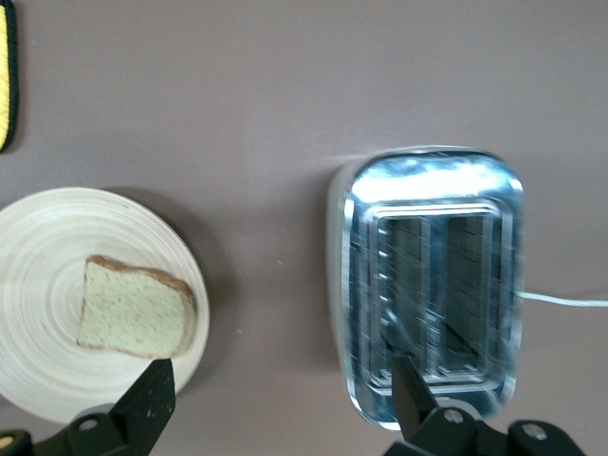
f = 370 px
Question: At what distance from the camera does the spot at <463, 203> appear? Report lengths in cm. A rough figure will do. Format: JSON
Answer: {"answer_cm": 30}

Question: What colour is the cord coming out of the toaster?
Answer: White

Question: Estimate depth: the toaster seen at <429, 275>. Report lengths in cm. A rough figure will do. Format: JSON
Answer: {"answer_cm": 31}

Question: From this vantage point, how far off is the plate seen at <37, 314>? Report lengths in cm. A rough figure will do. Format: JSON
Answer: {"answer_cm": 48}

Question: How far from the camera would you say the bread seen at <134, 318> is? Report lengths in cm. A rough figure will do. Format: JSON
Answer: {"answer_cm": 46}

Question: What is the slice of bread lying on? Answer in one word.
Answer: Plate

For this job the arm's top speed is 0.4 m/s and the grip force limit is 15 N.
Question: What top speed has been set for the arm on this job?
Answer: The arm's top speed is set to 0.4 m/s.

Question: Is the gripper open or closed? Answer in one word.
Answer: Open

